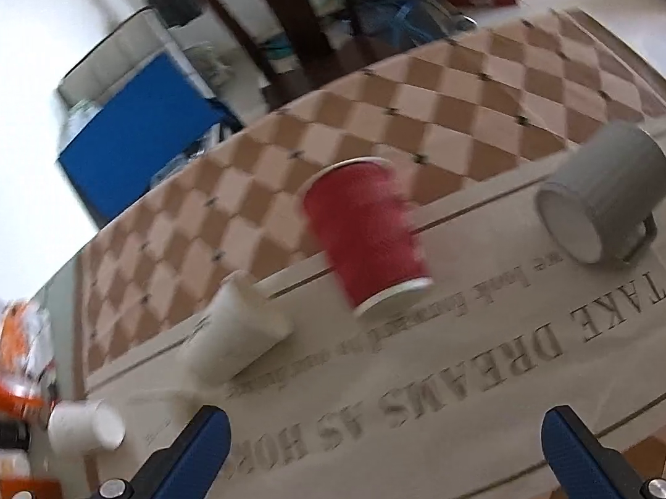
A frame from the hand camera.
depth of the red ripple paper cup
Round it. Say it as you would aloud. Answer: Twenty-nine centimetres.
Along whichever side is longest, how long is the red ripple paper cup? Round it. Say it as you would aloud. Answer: Fourteen centimetres.
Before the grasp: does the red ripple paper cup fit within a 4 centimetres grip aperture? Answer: No.
